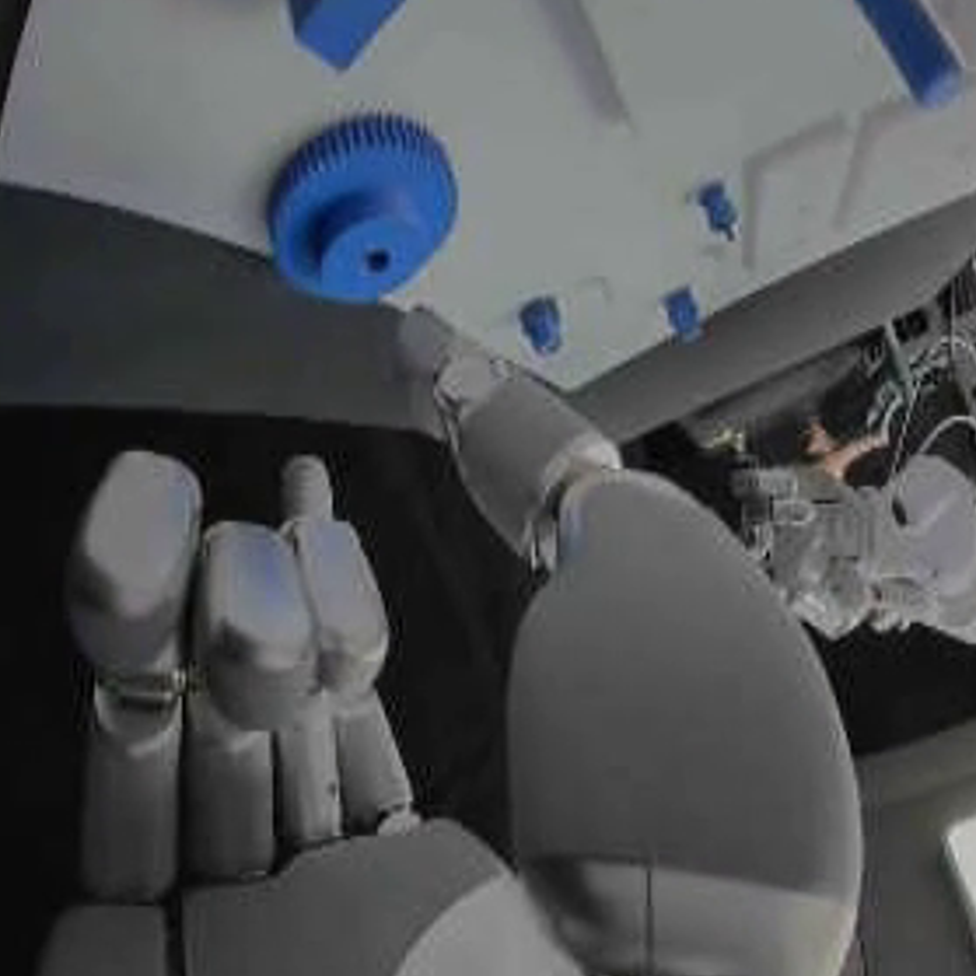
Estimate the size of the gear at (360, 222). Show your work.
True size ≈ 4.9 cm
Edges: (360, 117), (360, 299)
Size in pixels = 299 − 117 = 182 px
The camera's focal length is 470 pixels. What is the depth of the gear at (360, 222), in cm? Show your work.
Depth = focal length × true size / size in pixels = 470 × 4.9 / 182 = 12.7 cm
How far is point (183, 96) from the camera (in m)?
0.084
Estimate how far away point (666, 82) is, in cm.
10.9
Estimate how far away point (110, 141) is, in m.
0.085
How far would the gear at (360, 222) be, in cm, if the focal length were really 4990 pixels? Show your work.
Depth = focal length × true size / size in pixels = 4990 × 4.9 / 182 = 134.3 cm
